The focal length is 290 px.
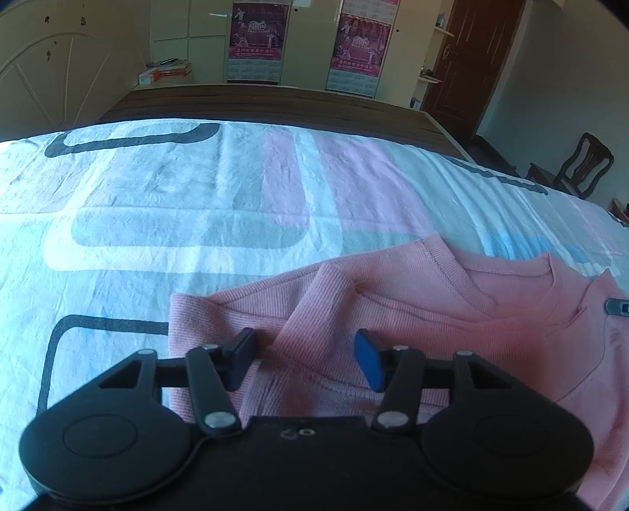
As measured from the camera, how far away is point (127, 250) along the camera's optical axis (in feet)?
0.612

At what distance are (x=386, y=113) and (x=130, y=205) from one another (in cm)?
163.9

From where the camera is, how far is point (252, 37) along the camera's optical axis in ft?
5.224

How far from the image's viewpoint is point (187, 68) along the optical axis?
161.1cm

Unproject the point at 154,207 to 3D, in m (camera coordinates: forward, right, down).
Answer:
(0.216, -0.128, -0.049)

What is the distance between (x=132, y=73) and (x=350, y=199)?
6.402ft

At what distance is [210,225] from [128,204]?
83mm

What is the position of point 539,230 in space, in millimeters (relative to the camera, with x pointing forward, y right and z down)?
(298, 309, -48)

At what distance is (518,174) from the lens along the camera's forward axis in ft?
7.635

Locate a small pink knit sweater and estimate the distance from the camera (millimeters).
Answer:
(413, 314), 177 millimeters

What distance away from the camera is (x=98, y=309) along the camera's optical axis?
0.155m

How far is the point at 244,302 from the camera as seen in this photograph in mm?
171

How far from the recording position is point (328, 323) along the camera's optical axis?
153mm

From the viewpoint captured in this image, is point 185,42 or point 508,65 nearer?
point 185,42

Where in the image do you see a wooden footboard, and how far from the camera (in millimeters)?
(274,105), 1319 millimeters

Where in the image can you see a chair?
[581, 165]

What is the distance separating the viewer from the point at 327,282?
167 millimetres

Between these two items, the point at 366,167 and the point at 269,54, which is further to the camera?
the point at 269,54

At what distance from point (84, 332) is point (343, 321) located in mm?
164

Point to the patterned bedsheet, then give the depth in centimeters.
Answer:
(177,219), 21.2 centimeters

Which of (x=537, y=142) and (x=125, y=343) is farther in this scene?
(x=537, y=142)
